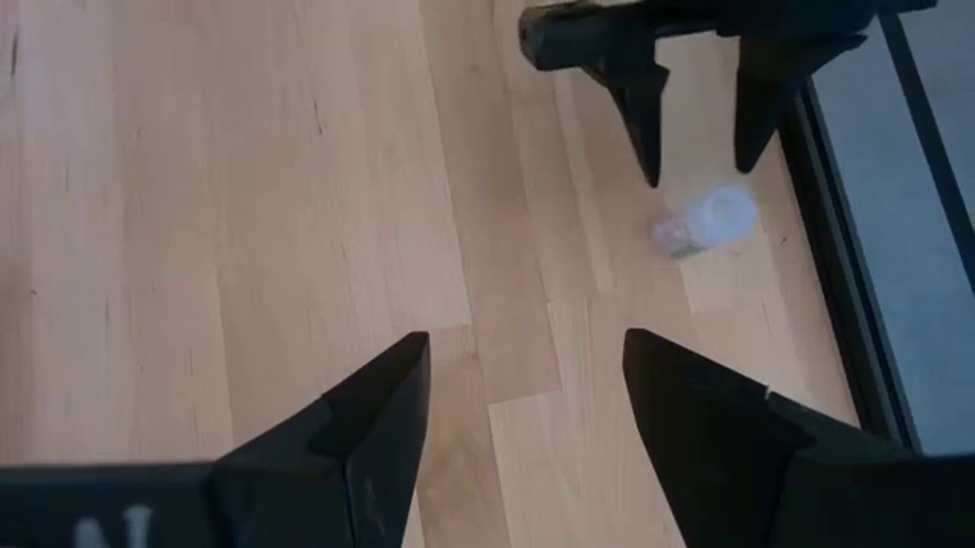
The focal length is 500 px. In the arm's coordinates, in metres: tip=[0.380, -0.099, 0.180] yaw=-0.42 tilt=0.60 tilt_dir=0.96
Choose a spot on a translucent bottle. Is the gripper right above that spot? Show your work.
Translucent bottle: at (719, 215)
Going straight down, the gripper lands at: (463, 378)
Error right in the picture ≈ 0.142 m
Error up in the picture ≈ 0.091 m
Picture right, in the arm's axes = (cos(yaw), sin(yaw)) = (cos(-0.42), sin(-0.42)) = (0.913, -0.408)
Picture up, in the arm's axes = (-sin(yaw), cos(yaw)) = (0.408, 0.913)
Move = error right × picture right + error up × picture up = 0.142 × (0.913, -0.408) + 0.091 × (0.408, 0.913) = (0.167, 0.025) m
Target = tip + move = (0.380, -0.099) + (0.167, 0.025) = (0.547, -0.074) m
Distance to move = √(0.167² + 0.025²) = 0.169 m
Lined up (within 0.02 m)? 0.169 ≥ 0.02, so no
